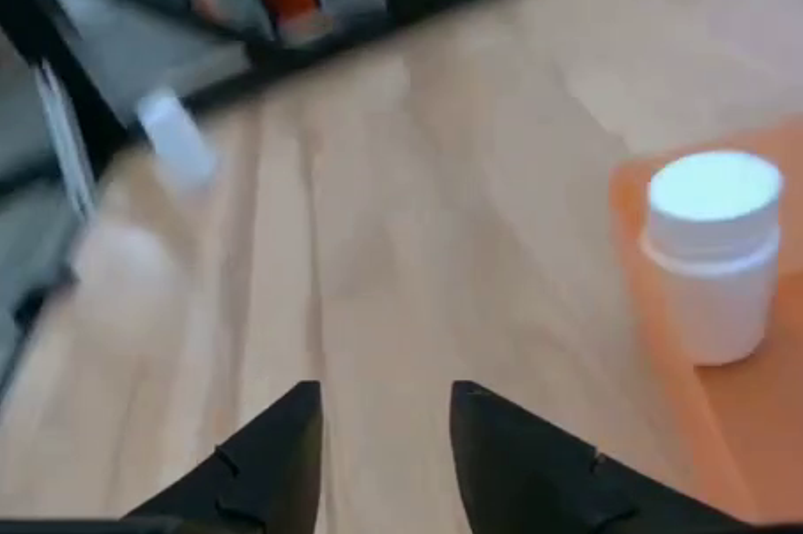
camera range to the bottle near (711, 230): 16.8cm
